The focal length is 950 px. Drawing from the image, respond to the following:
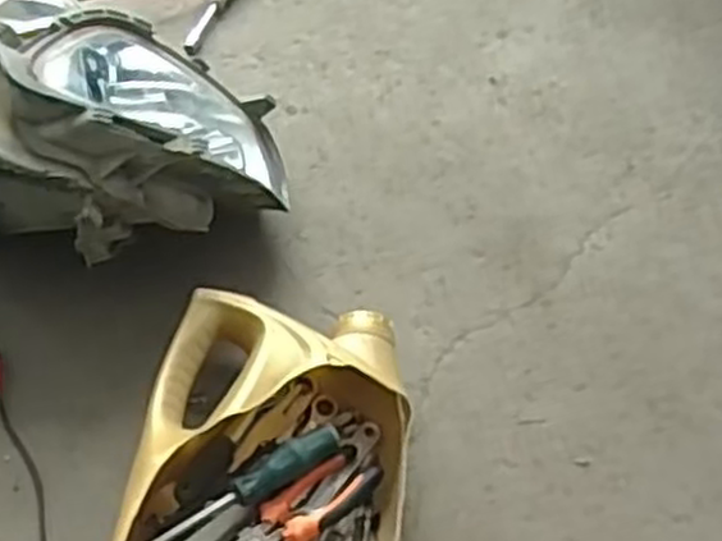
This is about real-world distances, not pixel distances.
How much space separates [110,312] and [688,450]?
1.711 ft

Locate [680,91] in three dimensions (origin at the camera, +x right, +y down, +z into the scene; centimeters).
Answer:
(35.7, -20.3, 114.9)

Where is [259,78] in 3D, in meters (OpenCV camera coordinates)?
(-0.114, -0.213, 1.050)

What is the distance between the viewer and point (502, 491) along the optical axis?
0.815 m

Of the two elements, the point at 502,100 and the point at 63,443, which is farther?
the point at 502,100

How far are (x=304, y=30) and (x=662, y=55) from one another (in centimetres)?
42.4

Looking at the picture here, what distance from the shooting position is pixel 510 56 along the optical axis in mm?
1138

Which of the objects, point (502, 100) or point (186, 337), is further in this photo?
point (502, 100)

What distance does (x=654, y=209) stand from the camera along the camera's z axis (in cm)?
104.3

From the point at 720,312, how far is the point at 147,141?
0.576 meters

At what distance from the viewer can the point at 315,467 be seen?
2.471 feet

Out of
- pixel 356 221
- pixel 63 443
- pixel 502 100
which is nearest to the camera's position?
pixel 63 443

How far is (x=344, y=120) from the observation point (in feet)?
3.392

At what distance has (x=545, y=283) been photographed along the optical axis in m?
0.955

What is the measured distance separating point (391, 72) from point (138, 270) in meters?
0.398

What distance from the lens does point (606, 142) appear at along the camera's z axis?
1.087 metres

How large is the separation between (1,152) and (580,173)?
610mm

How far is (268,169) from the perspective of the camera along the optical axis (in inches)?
35.78

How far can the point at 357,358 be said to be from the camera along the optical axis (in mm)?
782

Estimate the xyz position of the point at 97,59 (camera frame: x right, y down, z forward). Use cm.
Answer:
(-24.8, -19.9, 87.3)

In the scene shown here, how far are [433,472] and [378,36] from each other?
539mm

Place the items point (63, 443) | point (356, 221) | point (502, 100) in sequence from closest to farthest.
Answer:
point (63, 443) < point (356, 221) < point (502, 100)

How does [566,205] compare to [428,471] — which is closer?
[428,471]
